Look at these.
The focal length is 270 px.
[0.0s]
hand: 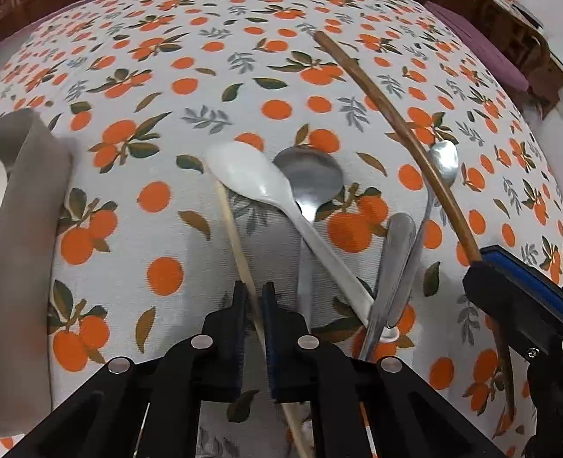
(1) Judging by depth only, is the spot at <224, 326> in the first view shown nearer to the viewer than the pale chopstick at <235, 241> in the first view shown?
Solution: yes
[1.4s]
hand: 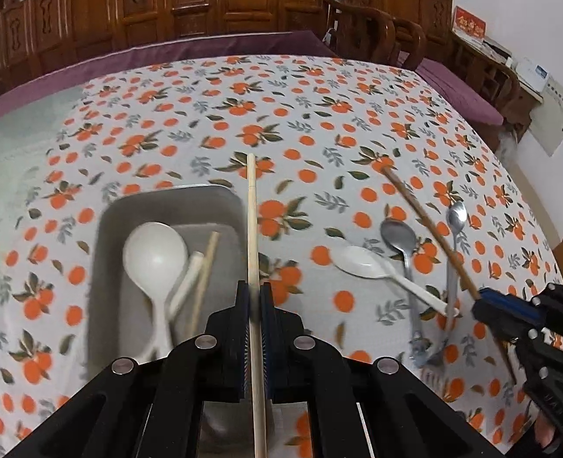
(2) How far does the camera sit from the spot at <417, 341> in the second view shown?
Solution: roughly 21.5 cm
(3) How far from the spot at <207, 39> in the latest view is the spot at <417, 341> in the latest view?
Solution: roughly 113.5 cm
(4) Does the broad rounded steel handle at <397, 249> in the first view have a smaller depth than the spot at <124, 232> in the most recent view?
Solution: yes
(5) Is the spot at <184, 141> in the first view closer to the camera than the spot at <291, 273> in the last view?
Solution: yes
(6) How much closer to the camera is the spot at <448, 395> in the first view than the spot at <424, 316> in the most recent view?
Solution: 10.9 cm
